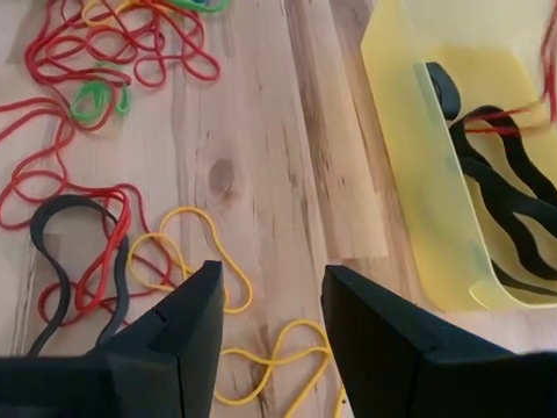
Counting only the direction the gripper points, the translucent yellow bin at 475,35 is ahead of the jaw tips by 27cm.
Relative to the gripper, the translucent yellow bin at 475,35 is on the right.
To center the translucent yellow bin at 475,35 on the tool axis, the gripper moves 20cm to the right and 8cm up.
